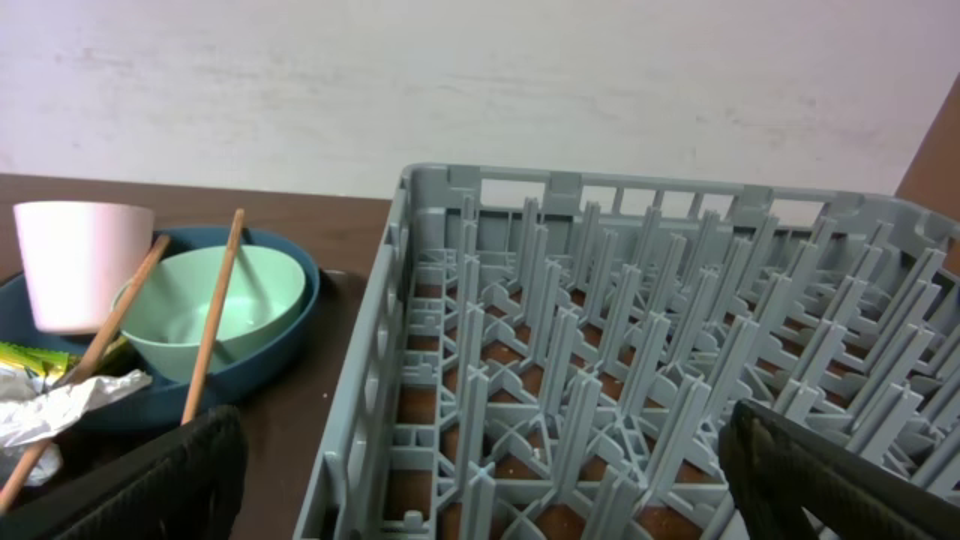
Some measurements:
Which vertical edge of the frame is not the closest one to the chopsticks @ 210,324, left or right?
right

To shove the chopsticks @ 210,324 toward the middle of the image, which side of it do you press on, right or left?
left

